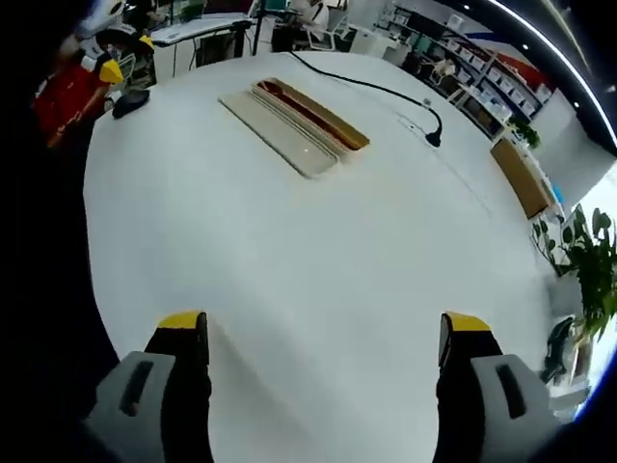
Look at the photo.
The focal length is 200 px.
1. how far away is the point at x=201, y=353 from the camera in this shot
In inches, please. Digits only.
2.7
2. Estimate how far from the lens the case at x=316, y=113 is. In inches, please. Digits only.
11.2
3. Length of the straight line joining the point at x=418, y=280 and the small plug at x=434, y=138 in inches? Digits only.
12.3
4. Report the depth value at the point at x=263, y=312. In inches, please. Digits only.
6.1
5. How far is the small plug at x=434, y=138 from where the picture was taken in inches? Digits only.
13.8
